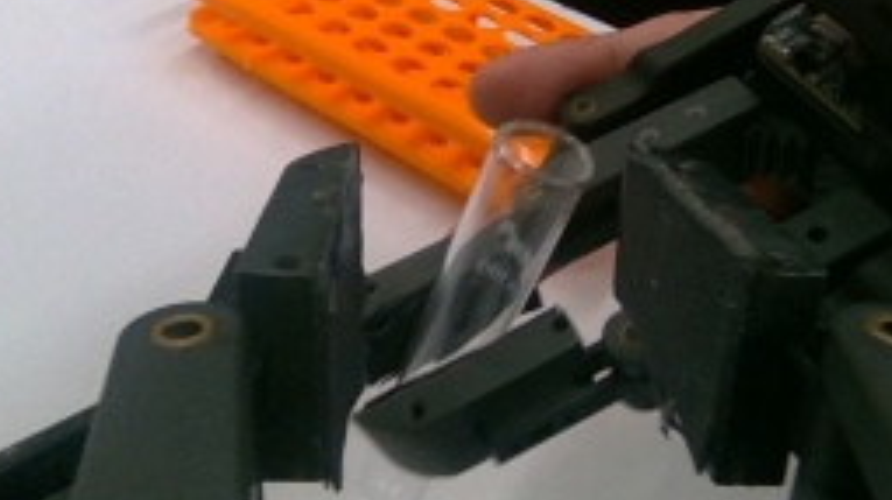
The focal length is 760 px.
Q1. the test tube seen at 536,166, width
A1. about 0.014 metres

